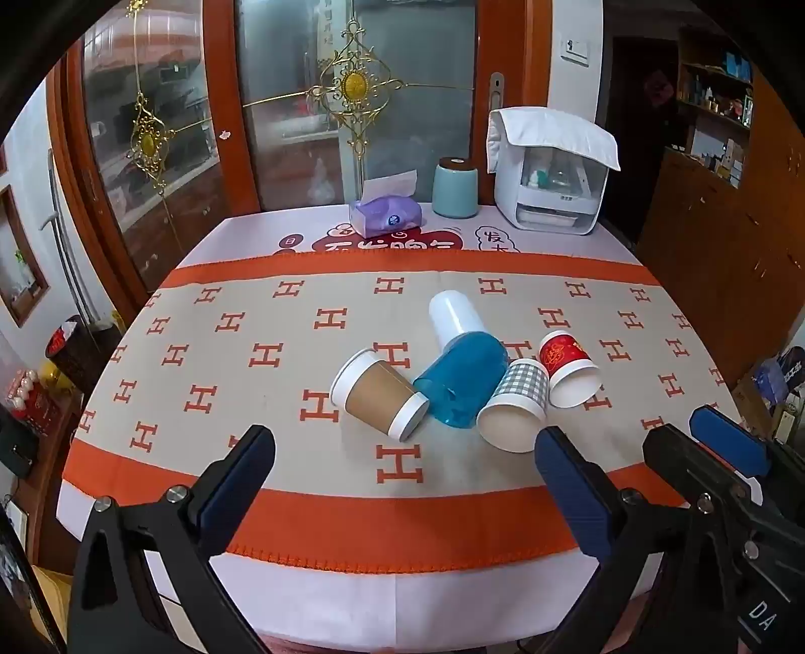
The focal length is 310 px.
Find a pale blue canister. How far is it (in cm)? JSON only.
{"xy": [456, 188], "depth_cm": 64.5}
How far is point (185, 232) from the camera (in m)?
1.306
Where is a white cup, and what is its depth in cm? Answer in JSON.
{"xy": [456, 314], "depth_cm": 37.9}
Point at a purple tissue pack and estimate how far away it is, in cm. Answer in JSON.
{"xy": [386, 216], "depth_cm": 61.1}
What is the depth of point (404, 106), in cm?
61.9
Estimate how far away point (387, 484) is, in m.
0.286
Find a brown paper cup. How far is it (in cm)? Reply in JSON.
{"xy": [377, 398], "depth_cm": 29.5}
